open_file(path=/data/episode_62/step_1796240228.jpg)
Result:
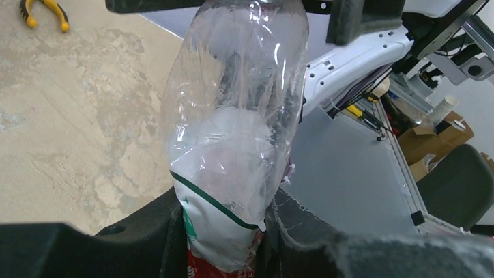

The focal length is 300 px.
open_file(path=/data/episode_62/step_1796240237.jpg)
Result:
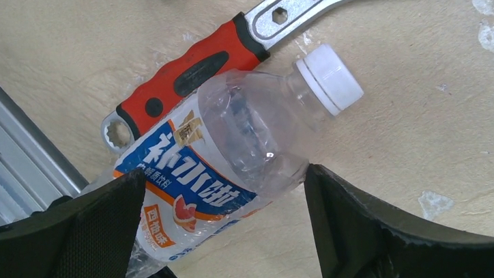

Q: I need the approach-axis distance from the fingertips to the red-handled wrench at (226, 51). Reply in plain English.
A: 6.0 cm in the pointing direction.
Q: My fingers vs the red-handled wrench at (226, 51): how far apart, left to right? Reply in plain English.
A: Roughly 0.4 cm left.
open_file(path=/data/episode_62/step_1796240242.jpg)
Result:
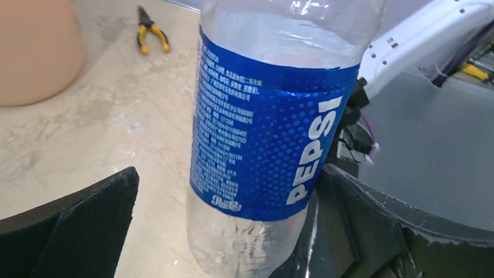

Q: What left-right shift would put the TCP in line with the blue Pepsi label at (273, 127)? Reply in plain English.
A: It comes to 1.7 cm right.
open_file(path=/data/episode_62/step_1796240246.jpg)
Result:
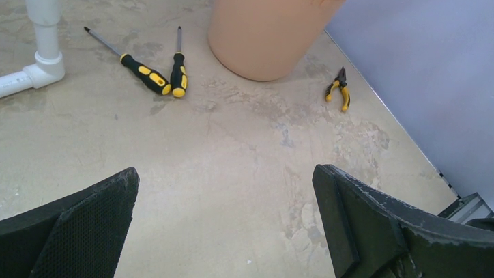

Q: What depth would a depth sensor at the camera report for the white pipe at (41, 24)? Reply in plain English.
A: Roughly 36.2 cm from the viewpoint.
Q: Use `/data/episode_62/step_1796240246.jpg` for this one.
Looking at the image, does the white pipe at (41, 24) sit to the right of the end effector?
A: no
